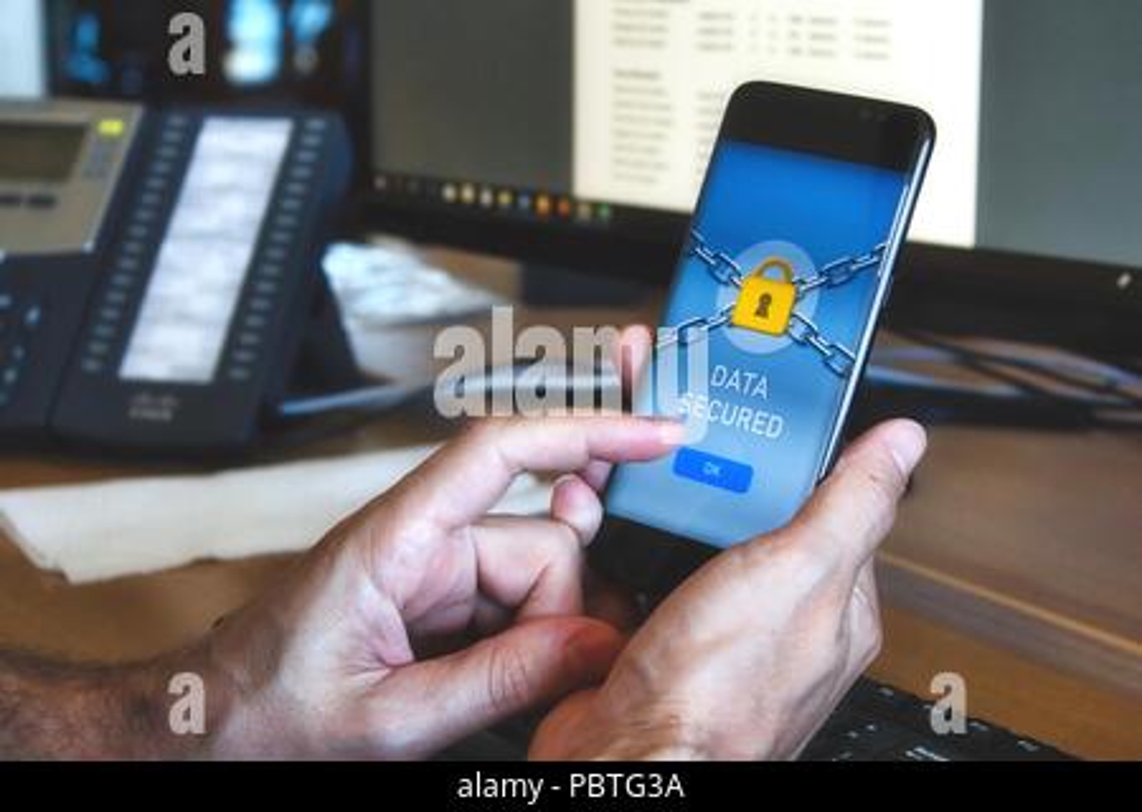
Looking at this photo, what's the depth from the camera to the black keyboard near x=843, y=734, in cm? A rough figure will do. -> 72
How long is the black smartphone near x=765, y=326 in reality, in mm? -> 149
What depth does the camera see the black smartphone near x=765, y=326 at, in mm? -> 765
